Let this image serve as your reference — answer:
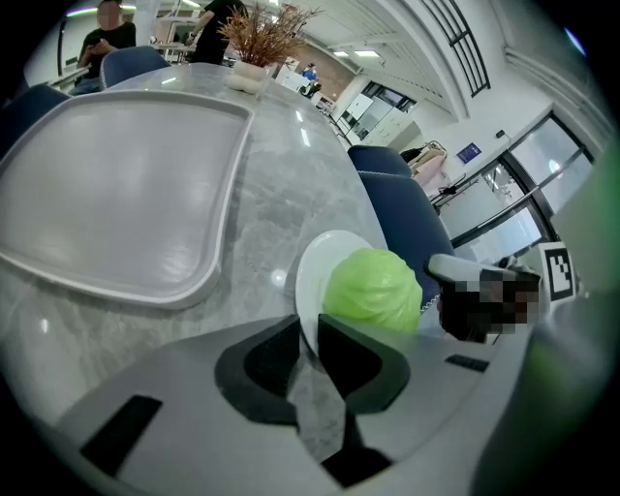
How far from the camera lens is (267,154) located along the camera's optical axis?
18.2cm

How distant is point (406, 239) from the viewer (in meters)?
0.27

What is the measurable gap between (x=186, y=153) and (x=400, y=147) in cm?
425.6

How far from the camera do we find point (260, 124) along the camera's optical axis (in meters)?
0.21

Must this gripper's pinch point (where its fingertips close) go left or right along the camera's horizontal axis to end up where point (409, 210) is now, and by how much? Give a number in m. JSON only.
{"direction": "right", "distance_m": 0.218}

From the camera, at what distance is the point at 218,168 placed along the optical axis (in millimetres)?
117

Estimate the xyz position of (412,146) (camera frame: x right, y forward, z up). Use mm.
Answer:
(2420, 2649, 2410)

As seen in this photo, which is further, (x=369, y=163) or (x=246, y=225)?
(x=369, y=163)

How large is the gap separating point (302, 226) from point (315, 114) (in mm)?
556

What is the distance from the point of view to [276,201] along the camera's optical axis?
153mm

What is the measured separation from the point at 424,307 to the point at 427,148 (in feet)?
10.98

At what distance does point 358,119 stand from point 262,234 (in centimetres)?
584.5

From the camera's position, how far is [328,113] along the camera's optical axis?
4.95 metres

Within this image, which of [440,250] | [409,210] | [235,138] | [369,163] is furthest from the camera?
[369,163]

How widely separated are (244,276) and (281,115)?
0.39m

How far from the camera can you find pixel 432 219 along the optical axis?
0.26m

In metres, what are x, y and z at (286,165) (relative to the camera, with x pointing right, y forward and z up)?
(-0.034, 0.193, 0.120)

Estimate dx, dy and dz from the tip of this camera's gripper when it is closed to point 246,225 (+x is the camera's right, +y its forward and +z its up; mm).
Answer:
(-63, 11, 74)

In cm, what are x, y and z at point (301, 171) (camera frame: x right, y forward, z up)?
(-1.2, 20.6, 11.5)

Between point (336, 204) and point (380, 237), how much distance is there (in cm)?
10.2

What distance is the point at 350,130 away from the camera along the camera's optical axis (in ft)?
13.95

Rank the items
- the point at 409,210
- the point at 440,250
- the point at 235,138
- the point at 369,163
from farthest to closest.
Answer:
the point at 369,163
the point at 409,210
the point at 440,250
the point at 235,138

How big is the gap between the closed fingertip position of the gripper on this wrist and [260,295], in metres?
0.05

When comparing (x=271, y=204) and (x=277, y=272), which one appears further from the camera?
(x=271, y=204)

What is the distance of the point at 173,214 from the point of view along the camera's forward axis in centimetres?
8.3

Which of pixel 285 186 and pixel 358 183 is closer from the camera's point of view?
pixel 285 186
